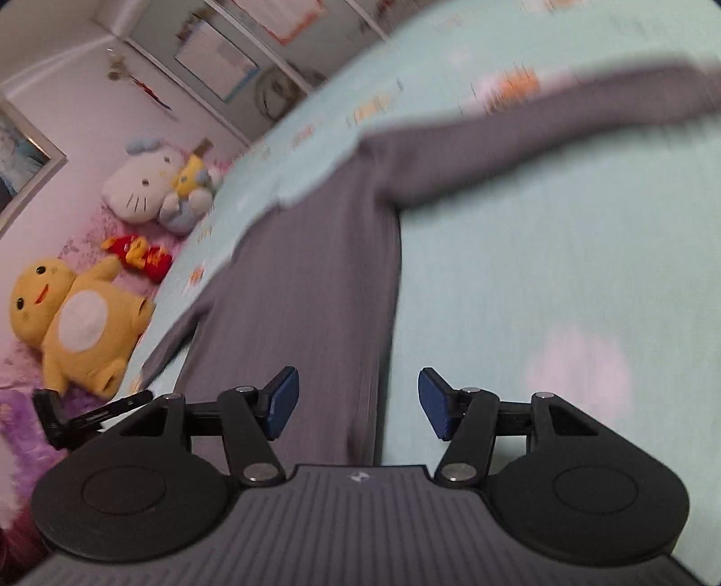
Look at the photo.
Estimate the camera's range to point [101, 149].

1.39 m.

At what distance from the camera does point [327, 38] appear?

1.76 m.

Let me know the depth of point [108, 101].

1.46 m.

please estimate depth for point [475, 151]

0.25 m.

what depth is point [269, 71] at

1.96 m.

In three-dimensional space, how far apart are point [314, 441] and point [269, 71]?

2.52 m.

